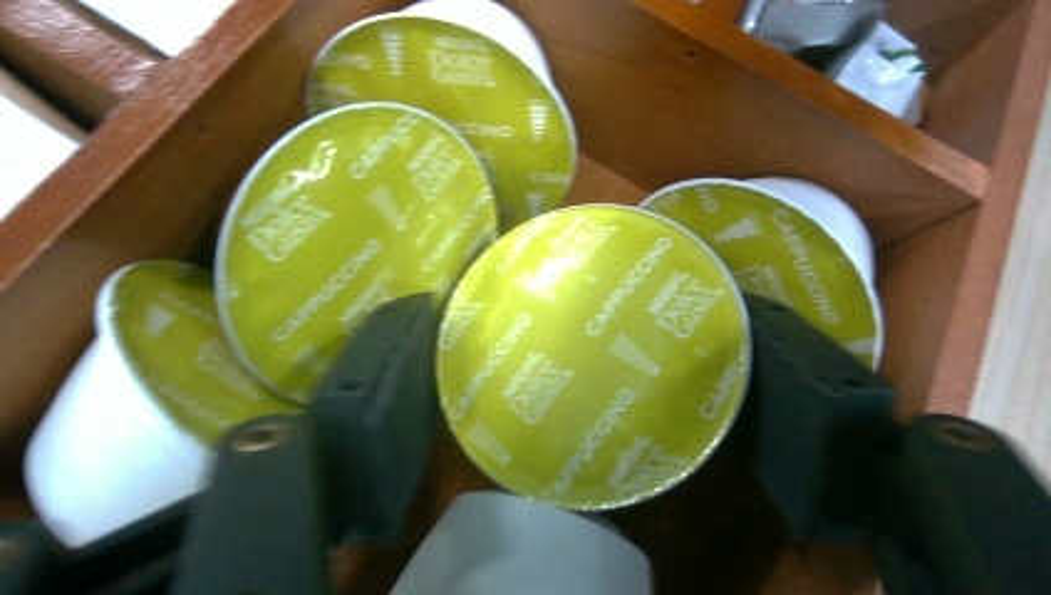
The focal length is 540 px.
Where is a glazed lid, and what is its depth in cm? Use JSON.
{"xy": [596, 340], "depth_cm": 7.9}
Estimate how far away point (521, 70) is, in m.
0.09
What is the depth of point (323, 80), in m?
0.10
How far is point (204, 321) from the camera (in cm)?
8.4
